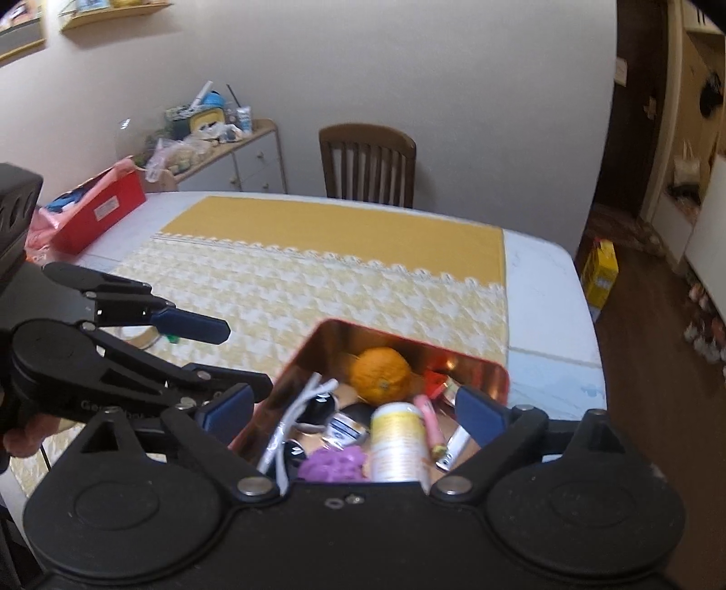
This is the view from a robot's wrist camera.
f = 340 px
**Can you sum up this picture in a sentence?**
Black grippers with blue pads are seen near a tray of assorted items, including an orange fruit and a yellow-and-white container, on a dining table in a home.

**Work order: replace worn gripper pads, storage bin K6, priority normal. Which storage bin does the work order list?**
The work order lists storage bin K6.

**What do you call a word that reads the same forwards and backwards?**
It is called a palindrome.

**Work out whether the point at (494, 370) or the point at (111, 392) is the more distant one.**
point at (494, 370)

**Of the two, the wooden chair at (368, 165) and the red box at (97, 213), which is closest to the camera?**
red box

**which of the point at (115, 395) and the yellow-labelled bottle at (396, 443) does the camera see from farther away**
yellow-labelled bottle at (396, 443)

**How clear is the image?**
It is a little soft and grainy, but the main objects are easy to make out.

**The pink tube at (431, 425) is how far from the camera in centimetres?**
27.1

